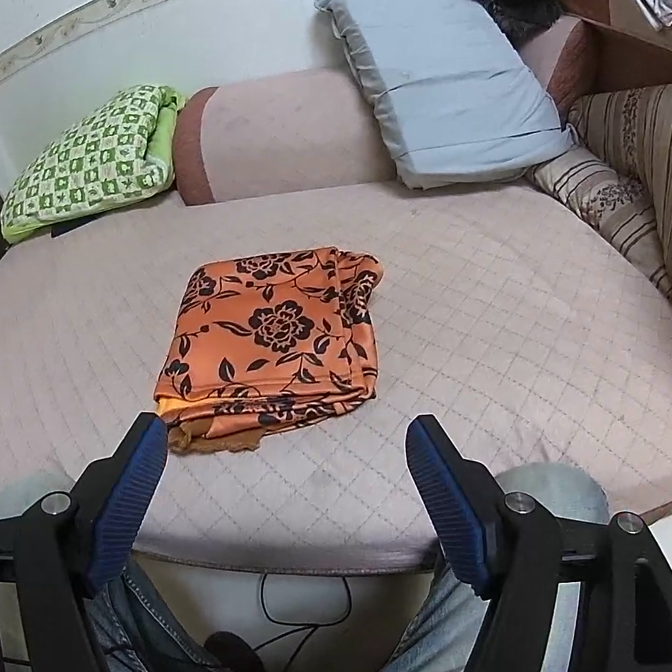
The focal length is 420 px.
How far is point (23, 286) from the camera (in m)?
0.777
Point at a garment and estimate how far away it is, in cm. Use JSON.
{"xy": [272, 341], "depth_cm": 45.7}
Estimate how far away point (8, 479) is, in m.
0.416
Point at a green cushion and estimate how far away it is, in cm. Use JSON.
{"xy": [113, 160], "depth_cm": 84.8}
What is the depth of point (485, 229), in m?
0.601
